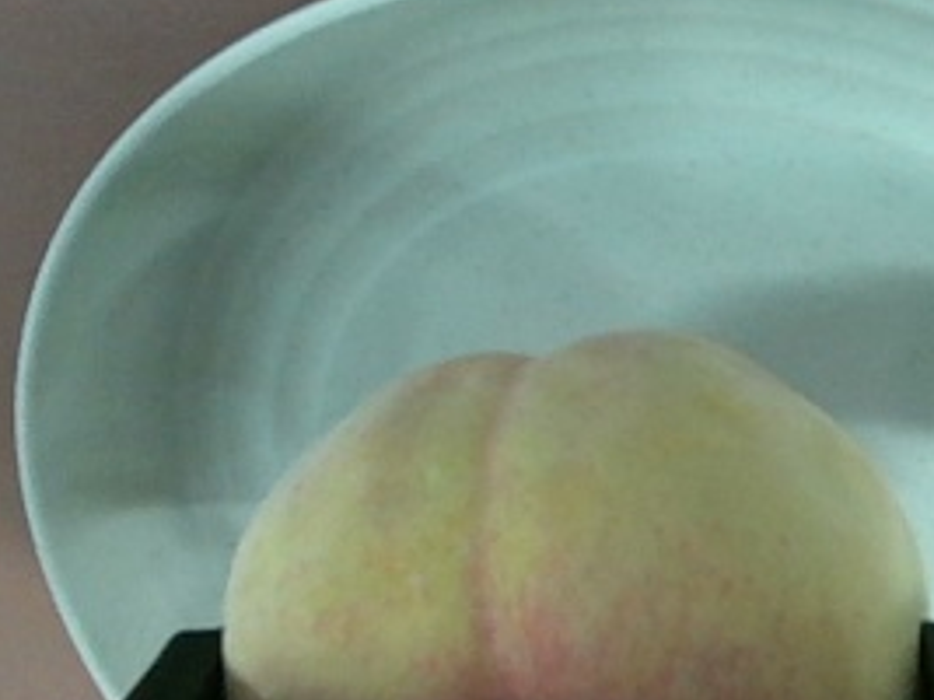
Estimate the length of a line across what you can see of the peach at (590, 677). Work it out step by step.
Physical size ≈ 6.8 cm
Opposite edges: (232, 677), (914, 677)
Size in pixels = 914 − 232 = 682 px
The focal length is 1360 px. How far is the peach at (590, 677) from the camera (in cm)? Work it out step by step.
Depth = focal length × physical size / size in pixels = 1360 × 6.8 / 682 = 13.6 cm
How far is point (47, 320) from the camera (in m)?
0.203
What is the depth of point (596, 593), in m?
0.126
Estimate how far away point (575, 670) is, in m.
0.124
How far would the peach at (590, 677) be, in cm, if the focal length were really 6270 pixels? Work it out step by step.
Depth = focal length × physical size / size in pixels = 6270 × 6.8 / 682 = 62.5 cm
